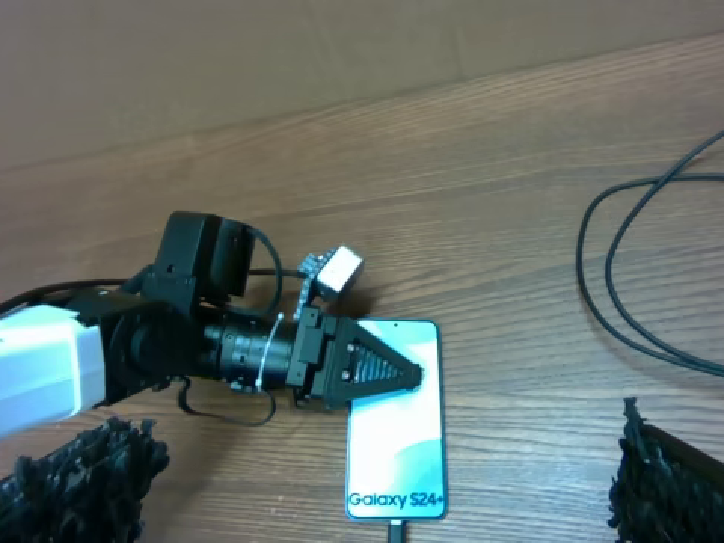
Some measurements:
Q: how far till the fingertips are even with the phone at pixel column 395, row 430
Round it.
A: 23 cm
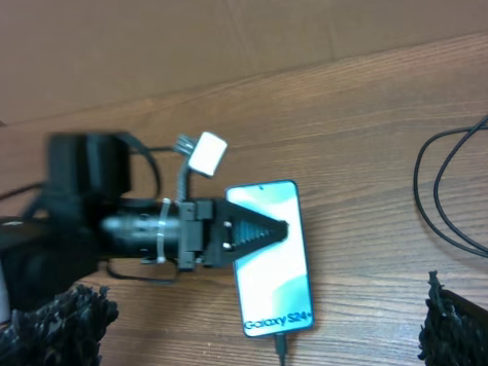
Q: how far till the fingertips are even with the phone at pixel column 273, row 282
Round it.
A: 20 cm
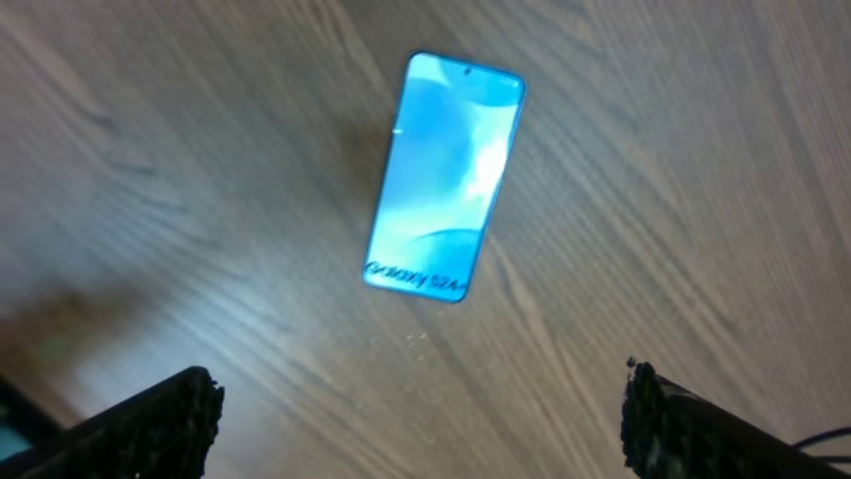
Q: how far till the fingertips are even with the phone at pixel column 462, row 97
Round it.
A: 21 cm
